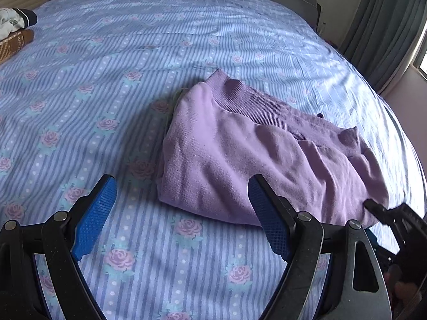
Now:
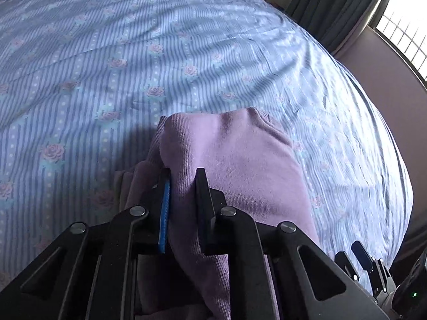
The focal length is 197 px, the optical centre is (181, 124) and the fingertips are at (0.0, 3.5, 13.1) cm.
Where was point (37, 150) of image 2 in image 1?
[121, 72]
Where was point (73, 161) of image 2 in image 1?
[145, 83]
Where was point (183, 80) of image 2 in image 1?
[231, 62]
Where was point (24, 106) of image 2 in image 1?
[115, 51]
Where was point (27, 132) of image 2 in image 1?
[116, 62]
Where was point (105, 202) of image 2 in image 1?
[161, 109]
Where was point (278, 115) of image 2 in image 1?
[302, 101]
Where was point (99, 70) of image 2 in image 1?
[173, 44]
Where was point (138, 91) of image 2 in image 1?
[198, 61]
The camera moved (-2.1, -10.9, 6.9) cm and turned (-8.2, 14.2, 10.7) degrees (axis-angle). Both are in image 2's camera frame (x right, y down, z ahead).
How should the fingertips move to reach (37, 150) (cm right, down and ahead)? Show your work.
Match in image 1: (121, 72)
Lens distortion: too large to triangulate
Estimated depth ≈ 15.0 cm
Right of the camera ≈ -13.8 cm
Down from the camera ≈ 2.6 cm
Offset = (right, down, depth) - fingertips = (-13.8, 2.6, 15.0) - (0.0, 3.5, 13.1) = (-13.8, -0.9, 1.9) cm
Between the fingers? no
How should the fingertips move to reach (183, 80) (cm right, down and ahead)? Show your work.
Match in image 1: (231, 62)
Lens distortion: too large to triangulate
Estimated depth ≈ 25.6 cm
Right of the camera ≈ 0.4 cm
Down from the camera ≈ -5.8 cm
Offset = (right, down, depth) - fingertips = (0.4, -5.8, 25.6) - (0.0, 3.5, 13.1) = (0.4, -9.3, 12.5) cm
Between the fingers? no
